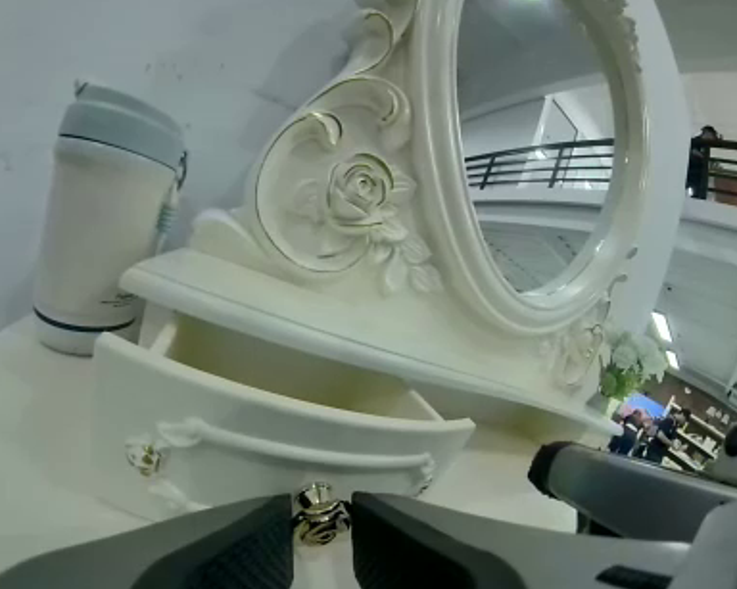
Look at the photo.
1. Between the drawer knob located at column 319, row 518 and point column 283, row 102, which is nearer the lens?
The drawer knob located at column 319, row 518
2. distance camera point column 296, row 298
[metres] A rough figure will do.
0.23 metres
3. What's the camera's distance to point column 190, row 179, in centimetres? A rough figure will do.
24 centimetres
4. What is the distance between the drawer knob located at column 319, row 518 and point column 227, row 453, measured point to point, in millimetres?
43 millimetres
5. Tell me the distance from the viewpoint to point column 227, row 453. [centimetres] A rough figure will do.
9 centimetres
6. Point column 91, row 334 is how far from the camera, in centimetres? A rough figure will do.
14 centimetres
